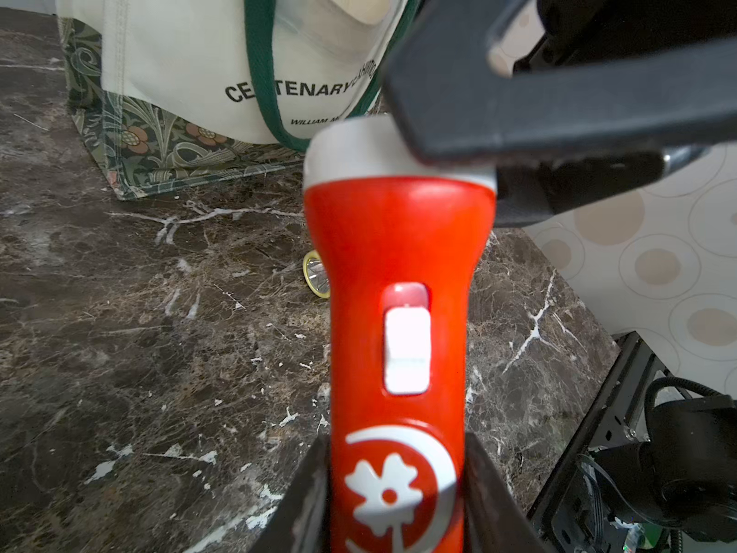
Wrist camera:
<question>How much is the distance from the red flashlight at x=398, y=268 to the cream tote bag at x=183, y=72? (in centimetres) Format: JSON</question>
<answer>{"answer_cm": 26.8}</answer>
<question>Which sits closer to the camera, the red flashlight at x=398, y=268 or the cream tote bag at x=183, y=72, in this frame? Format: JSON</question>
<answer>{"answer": "red flashlight"}</answer>
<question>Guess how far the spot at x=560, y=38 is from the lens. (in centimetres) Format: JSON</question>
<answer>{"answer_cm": 9.9}</answer>
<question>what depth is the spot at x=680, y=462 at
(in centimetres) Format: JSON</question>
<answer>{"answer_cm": 23.5}</answer>
